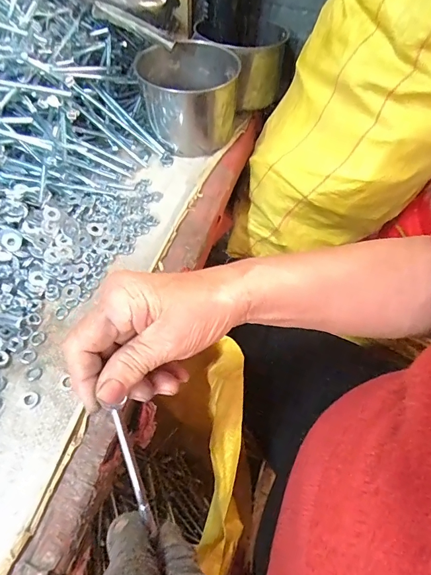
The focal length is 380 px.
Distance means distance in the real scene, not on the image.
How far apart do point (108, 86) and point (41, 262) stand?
27.1cm

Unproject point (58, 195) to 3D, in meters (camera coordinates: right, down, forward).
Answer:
(-0.183, -0.108, 0.447)

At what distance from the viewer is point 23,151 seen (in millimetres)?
445

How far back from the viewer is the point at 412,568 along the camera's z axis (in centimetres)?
17.7

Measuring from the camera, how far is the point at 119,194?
1.527 ft

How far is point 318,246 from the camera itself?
0.587 m

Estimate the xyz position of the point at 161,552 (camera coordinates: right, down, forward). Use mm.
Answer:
(-34, 166, 240)

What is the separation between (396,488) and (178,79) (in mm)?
521

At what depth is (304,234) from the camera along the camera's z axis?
0.577 metres

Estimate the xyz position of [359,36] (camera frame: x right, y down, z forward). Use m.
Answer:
(0.160, -0.279, 0.425)

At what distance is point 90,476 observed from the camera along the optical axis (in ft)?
0.953

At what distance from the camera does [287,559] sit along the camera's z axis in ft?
0.846

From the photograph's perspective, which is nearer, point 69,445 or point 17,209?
point 69,445

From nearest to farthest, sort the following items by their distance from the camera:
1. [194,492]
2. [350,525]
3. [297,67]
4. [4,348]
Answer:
[350,525] < [4,348] < [297,67] < [194,492]

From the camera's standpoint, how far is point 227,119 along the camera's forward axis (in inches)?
19.65

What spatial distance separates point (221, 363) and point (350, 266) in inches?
8.76

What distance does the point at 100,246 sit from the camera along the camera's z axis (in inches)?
16.40

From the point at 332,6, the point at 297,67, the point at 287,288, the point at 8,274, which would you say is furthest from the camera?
the point at 297,67

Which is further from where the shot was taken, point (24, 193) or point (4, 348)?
point (24, 193)

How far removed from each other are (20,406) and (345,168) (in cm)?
44.4

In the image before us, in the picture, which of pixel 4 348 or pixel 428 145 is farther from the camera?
pixel 428 145

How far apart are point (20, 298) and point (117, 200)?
0.536ft

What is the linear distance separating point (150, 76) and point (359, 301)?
413 millimetres
